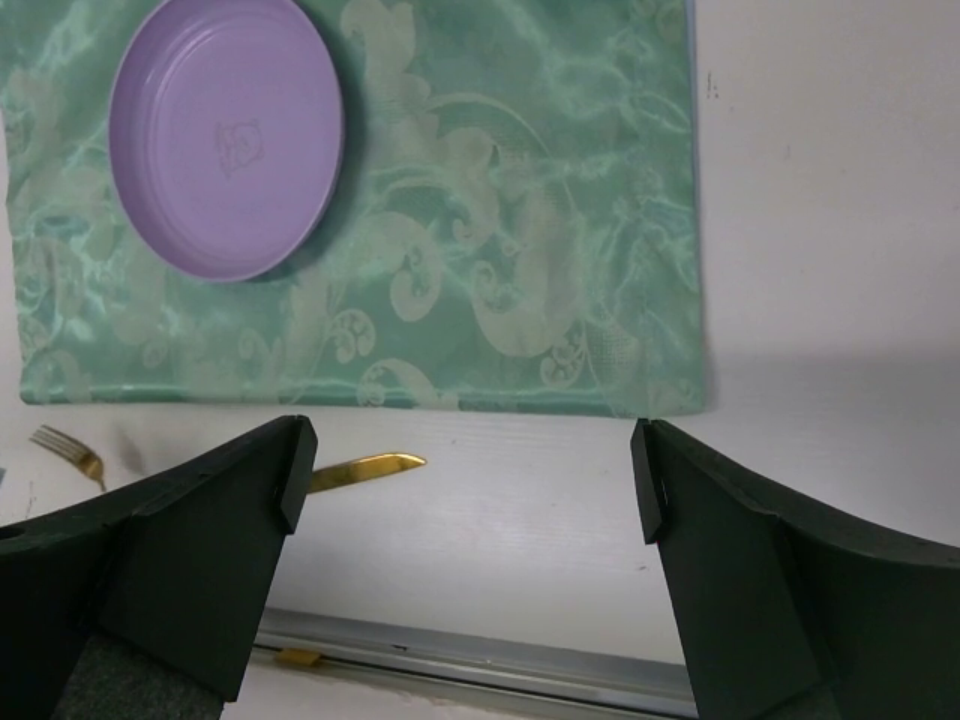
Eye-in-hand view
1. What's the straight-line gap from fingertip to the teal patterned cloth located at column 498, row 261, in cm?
22.7 cm.
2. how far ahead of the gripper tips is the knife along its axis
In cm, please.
12.3 cm.
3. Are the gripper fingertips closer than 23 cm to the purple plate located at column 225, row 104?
No.
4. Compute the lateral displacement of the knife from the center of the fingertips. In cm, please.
7.5 cm left.
